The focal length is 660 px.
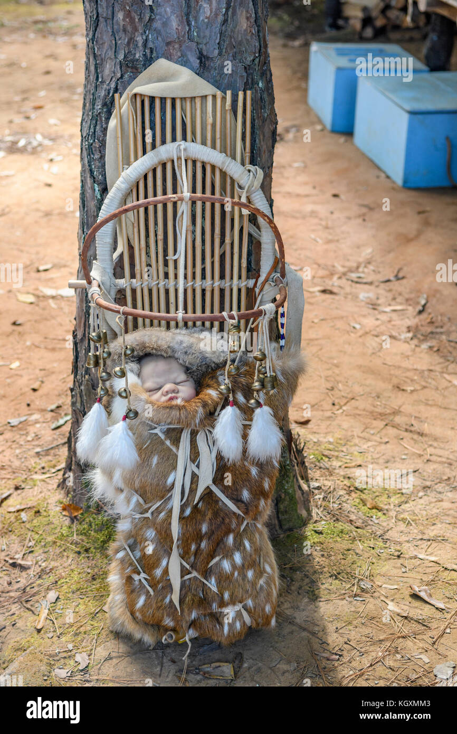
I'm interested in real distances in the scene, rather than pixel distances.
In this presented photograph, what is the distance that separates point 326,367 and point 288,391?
1.91 m

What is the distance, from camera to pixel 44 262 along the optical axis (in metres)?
5.40

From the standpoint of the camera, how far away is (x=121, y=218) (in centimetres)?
239

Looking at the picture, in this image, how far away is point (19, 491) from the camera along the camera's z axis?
3279mm

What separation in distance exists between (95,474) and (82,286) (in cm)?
74

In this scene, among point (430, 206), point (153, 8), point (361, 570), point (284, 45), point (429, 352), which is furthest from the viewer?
point (284, 45)

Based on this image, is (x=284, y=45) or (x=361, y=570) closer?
(x=361, y=570)

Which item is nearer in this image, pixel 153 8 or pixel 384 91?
pixel 153 8

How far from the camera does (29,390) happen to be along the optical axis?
13.2 ft

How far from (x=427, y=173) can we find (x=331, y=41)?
4.97 metres

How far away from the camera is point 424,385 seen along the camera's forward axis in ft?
13.6

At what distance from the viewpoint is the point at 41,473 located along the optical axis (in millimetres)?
3396

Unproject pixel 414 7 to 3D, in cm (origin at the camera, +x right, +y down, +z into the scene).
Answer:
(261, -504, 920)

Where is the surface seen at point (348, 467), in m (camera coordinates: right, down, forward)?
(0.63, 0.53, 3.45)

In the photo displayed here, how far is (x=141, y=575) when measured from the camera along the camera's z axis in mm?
2434

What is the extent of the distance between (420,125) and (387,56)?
2.21 metres

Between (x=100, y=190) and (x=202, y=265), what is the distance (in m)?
0.50

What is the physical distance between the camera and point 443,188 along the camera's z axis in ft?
21.5

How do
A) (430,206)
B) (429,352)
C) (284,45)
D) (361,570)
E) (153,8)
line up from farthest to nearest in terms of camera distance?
(284,45)
(430,206)
(429,352)
(361,570)
(153,8)

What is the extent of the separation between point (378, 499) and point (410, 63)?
633 centimetres

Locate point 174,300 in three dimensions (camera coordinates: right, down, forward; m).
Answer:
(-0.20, -0.25, 2.44)

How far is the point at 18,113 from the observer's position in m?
8.11
